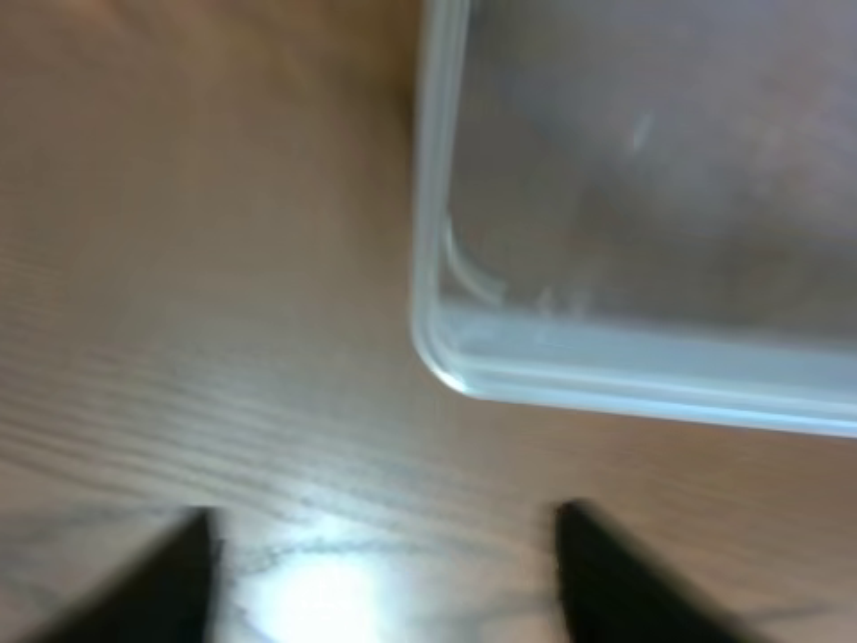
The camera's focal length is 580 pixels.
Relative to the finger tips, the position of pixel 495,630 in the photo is lower.
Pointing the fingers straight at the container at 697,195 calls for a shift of 12.3 centimetres to the right and 1.2 centimetres up.
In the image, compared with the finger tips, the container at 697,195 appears higher.
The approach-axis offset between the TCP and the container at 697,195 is 17.6 centimetres.
